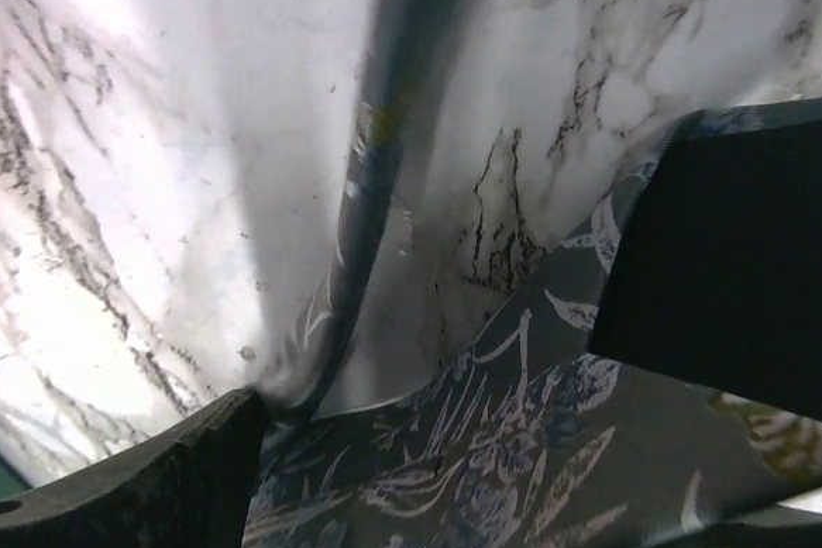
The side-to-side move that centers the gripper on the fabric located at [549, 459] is 2.9 centimetres right.
